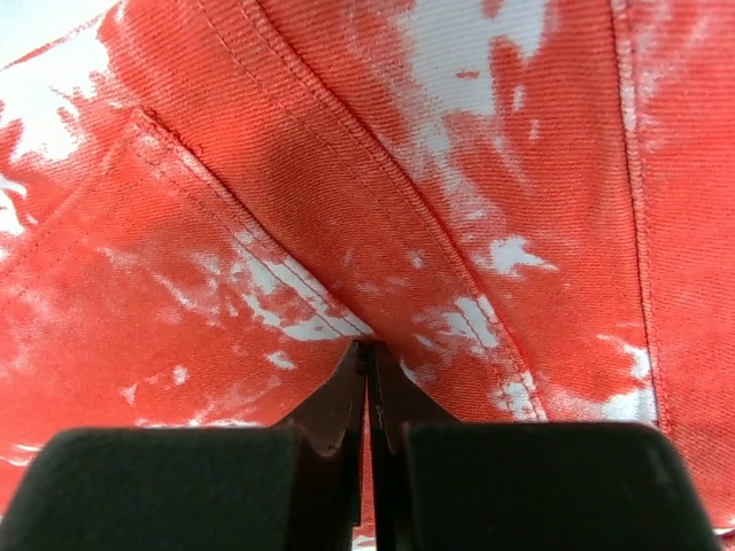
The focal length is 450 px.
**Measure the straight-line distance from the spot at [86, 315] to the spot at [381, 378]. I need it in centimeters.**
10 centimeters

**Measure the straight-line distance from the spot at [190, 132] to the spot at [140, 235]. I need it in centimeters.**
3 centimeters

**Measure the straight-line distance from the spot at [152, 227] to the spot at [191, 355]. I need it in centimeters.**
4 centimeters

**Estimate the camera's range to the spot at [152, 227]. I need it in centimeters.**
13 centimeters

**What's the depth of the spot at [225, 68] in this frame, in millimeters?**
105 millimeters

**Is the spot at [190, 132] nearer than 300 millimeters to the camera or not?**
yes

